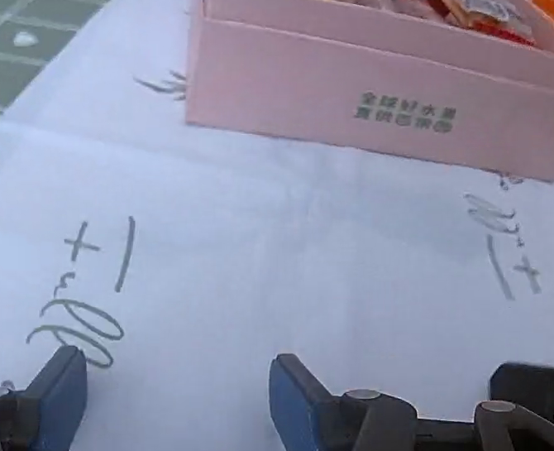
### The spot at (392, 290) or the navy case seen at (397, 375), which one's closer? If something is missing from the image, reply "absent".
absent

### Find the white paper sheet and give the pixel. If something is missing from the image, reply "absent".
(256, 251)

### What's farther from the viewpoint: the spot at (210, 342) or the spot at (346, 271)?
The spot at (346, 271)

